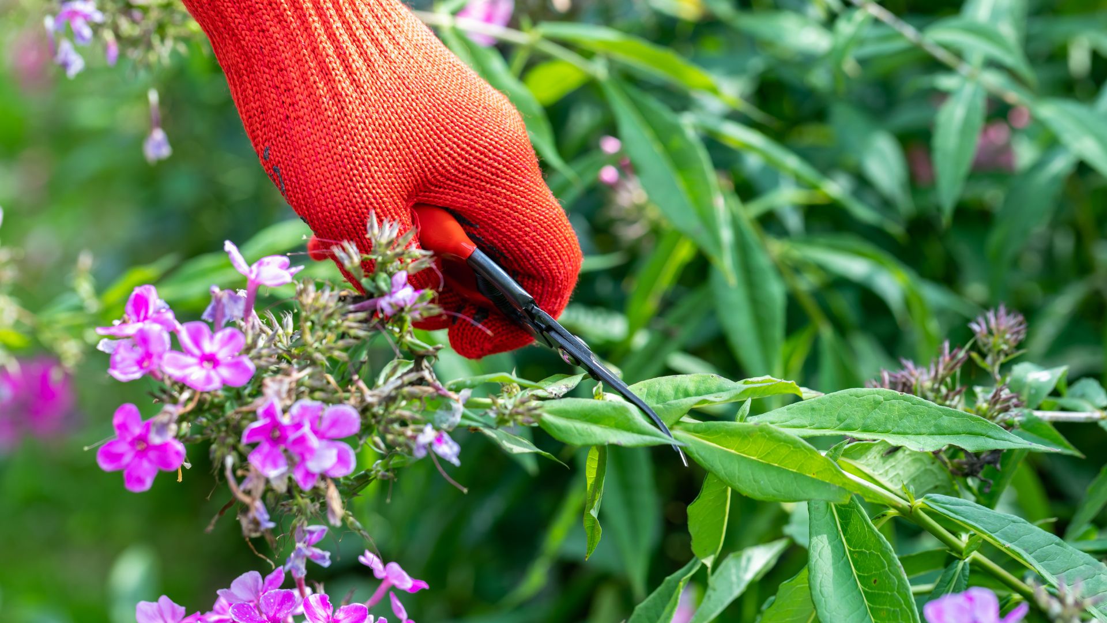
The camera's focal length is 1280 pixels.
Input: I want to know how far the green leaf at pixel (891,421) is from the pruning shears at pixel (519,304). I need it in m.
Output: Approximately 0.131 m.
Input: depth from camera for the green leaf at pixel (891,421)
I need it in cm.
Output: Roughly 41.3 cm from the viewpoint.
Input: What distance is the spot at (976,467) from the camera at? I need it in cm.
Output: It's about 46.4 cm away.
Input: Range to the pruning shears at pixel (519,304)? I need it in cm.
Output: Close to 44.7 cm.
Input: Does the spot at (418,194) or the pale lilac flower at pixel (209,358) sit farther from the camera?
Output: That would be the spot at (418,194).
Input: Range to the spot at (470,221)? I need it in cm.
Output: The spot at (470,221) sits about 47.1 cm away.
